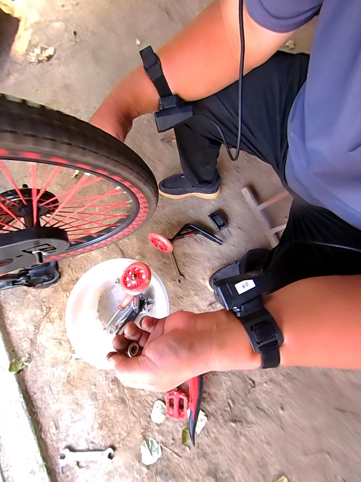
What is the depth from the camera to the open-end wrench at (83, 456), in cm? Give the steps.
Edges: (59, 456), (114, 456)
Actual size parallel to the image plane ≈ 18.8 cm
Apparent size = 114 - 59 = 55 px
Focal length ≈ 180 px
Depth = focal length · actual size / apparent size = 180 · 18.8 / 55 = 61.5 cm
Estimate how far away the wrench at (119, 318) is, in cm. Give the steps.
Edges: (105, 326), (135, 300)
Actual size parallel to the image plane ≈ 15.6 cm
Apparent size = √((135 - 105)² + (326 - 300)²) = 40 px
Depth = focal length · actual size / apparent size = 180 · 15.6 / 40 = 70.2 cm
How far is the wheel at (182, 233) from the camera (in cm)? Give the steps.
Edges: (148, 236), (222, 243)
Actual size parallel to the image plane ≈ 30.2 cm
Apparent size = √((222 - 148)² + (243 - 236)²) = 74 px
Depth = focal length · actual size / apparent size = 180 · 30.2 / 74 = 73.5 cm
